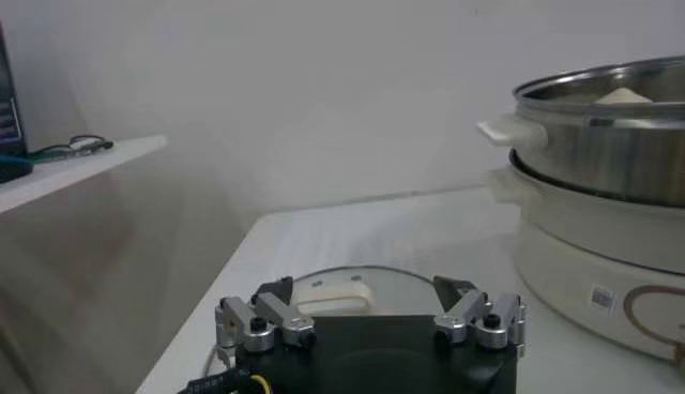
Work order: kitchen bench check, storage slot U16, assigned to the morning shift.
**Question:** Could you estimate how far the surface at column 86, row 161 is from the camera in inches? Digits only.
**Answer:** 18.7

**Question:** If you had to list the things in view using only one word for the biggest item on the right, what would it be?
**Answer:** Pot

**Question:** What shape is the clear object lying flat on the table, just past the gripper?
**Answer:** It is round.

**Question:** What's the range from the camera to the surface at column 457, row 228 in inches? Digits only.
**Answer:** 22.5

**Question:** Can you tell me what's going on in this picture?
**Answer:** A robot gripper reaches over a white table with a clear lid on it, beside a stacked metal and cream-coloured cooking pot.

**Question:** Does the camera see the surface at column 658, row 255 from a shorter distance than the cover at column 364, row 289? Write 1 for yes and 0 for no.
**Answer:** 1

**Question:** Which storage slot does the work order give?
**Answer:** Slot U16

